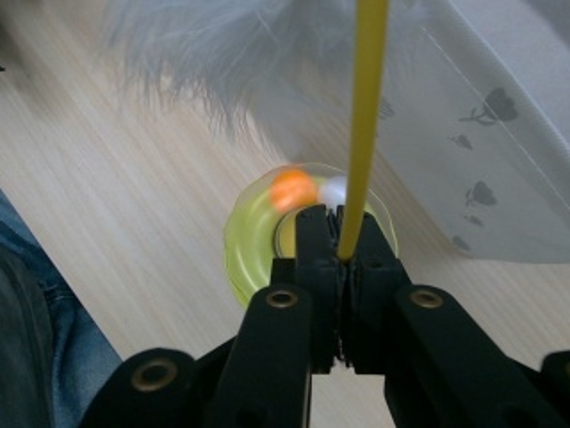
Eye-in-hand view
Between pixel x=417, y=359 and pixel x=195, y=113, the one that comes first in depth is pixel x=417, y=359.
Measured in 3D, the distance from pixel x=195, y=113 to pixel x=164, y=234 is 0.122 m.
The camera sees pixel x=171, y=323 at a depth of 0.365 m.
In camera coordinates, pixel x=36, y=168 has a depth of 0.381 m.
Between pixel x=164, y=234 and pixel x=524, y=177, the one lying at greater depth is pixel x=164, y=234.
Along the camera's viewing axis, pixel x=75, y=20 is 0.395 m out.
